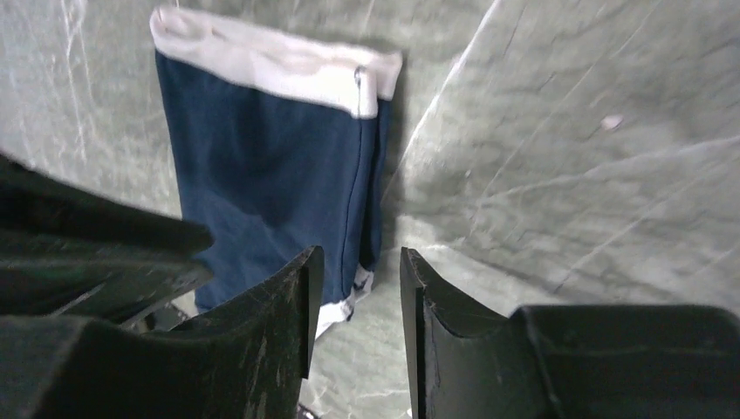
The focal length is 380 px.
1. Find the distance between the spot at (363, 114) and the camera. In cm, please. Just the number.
14.1
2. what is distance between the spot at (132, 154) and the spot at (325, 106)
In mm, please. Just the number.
221
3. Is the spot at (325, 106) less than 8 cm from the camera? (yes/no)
no
